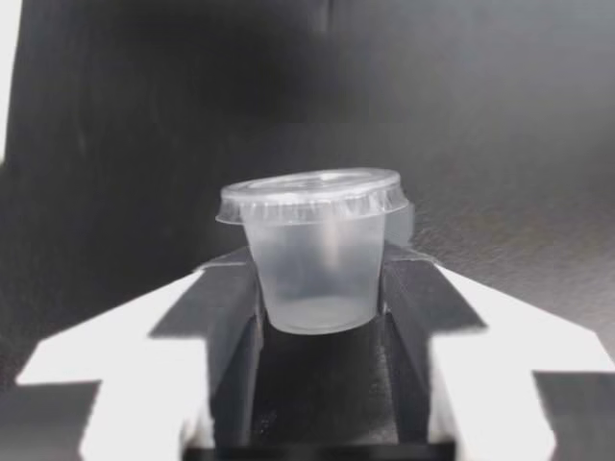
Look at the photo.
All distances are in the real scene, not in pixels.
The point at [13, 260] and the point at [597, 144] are 17.3 cm apart.
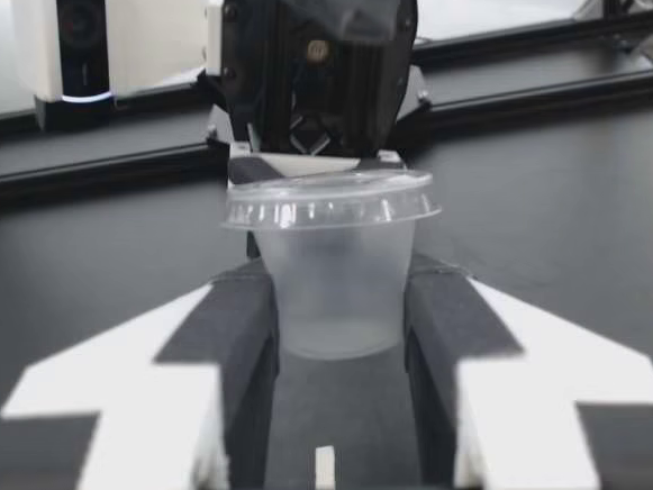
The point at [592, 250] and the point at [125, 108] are 53.5 cm apart.
